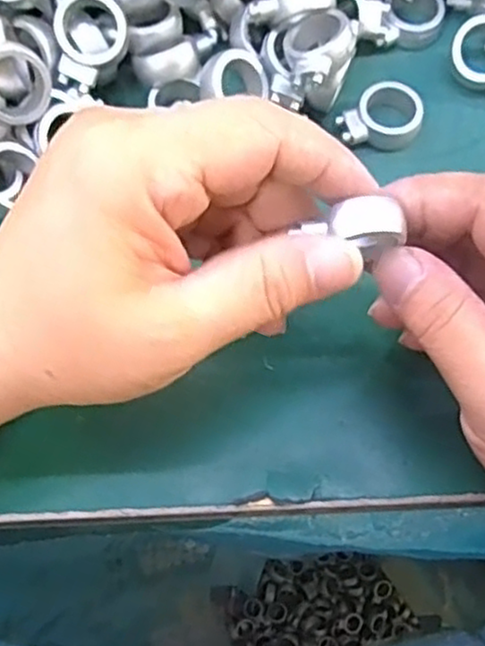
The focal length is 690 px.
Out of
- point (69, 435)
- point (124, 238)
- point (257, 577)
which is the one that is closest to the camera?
point (124, 238)

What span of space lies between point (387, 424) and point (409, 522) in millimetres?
94

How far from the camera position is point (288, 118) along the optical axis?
0.178 m

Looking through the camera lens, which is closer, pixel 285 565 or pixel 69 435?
pixel 69 435

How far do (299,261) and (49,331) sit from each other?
0.065 metres

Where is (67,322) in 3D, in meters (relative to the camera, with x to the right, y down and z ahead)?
(-0.043, 0.000, 0.174)

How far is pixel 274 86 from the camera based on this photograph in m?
0.278

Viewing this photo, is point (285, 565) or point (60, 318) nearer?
point (60, 318)

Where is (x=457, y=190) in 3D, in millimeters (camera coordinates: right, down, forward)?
(59, -36, 191)

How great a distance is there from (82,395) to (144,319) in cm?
3.2

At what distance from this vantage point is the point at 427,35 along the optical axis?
29.9 centimetres

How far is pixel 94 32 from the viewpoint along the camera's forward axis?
0.282m

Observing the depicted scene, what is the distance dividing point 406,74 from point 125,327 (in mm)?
190

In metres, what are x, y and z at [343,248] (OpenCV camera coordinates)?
(0.026, -0.019, 0.182)

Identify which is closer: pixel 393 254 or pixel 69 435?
pixel 393 254

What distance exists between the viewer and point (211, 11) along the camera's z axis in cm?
29.8

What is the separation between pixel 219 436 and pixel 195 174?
0.347 feet

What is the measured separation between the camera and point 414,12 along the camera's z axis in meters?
0.307

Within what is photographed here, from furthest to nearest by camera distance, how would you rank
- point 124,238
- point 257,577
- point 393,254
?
point 257,577 > point 393,254 > point 124,238

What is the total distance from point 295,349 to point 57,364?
9.8 centimetres

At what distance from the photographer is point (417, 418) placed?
0.780 feet

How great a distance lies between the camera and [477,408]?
181 mm

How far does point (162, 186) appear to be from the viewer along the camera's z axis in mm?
169
